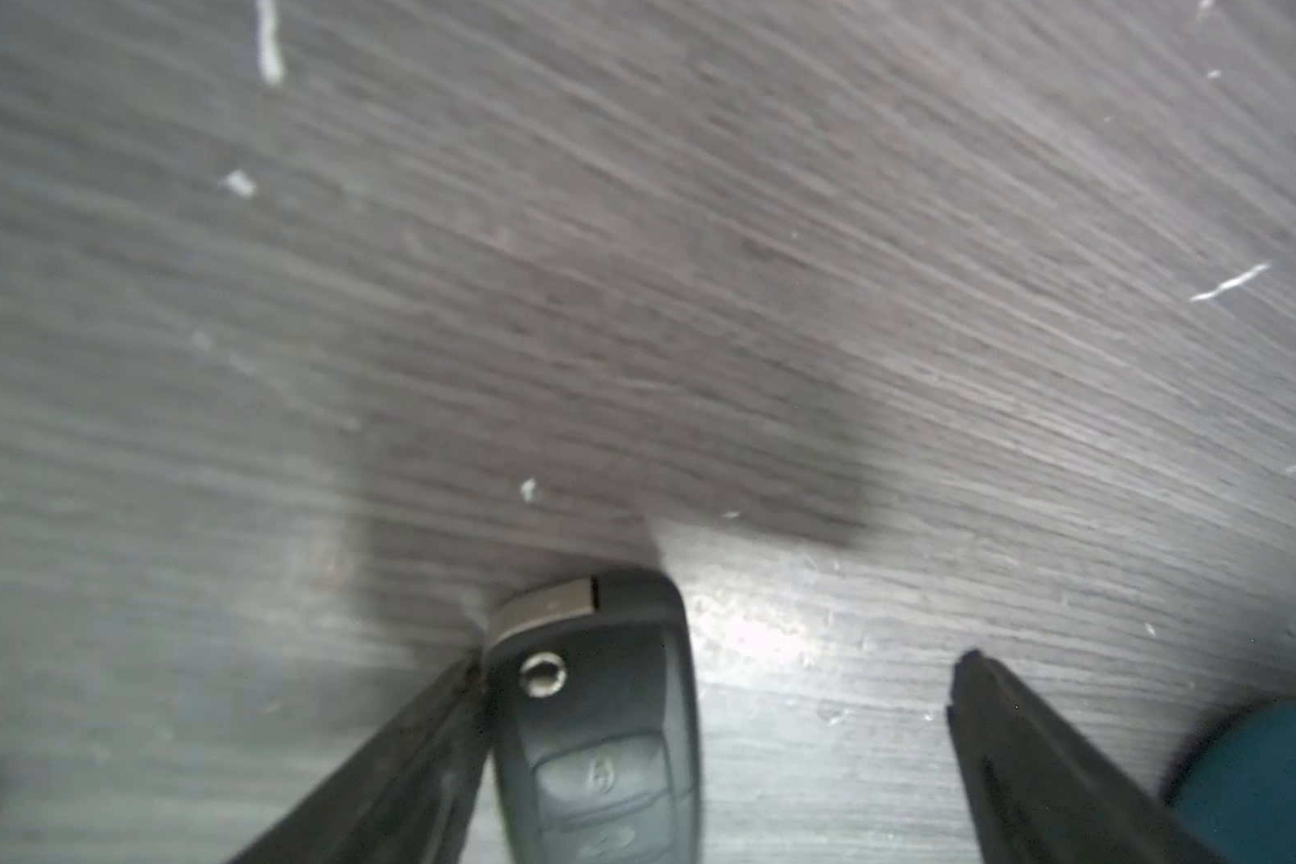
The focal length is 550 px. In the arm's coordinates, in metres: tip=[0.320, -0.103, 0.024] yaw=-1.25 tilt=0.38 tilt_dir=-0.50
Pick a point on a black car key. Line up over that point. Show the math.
Black car key: pixel (588, 661)
Where the gripper would land: (695, 655)
Gap right in the image ≈ -0.021 m
Gap up in the image ≈ 0.014 m
Image right, in the arm's axes = (cos(yaw), sin(yaw)) = (cos(-1.25), sin(-1.25)) = (0.315, -0.949)
Image up, in the arm's axes = (-sin(yaw), cos(yaw)) = (0.949, 0.315)
Move = gap right * image right + gap up * image up = -0.021 * (0.315, -0.949) + 0.014 * (0.949, 0.315) = (0.007, 0.024) m
Goal = tip + move = (0.320, -0.103) + (0.007, 0.024) = (0.327, -0.079) m
Length of the move = sqrt(0.007^2 + 0.024^2) = 0.025 m
Lined up before moving (within 0.02 m)? 0.025 >= 0.02, so no
